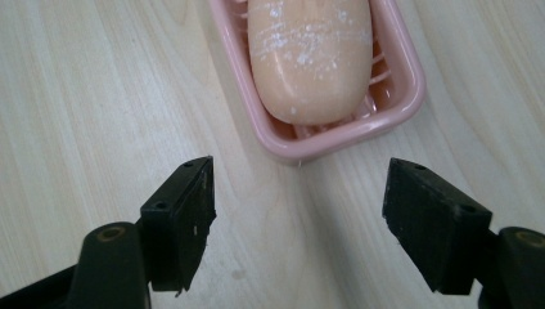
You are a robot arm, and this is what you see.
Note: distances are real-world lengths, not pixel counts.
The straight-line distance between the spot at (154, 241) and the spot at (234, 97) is 116mm.
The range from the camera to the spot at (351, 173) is 160mm.
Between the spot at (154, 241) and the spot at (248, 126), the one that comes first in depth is the spot at (154, 241).
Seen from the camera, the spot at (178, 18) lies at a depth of 174mm.
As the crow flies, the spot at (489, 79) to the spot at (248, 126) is 140mm.
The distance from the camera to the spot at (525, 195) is 153mm.
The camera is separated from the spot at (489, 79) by 158mm.
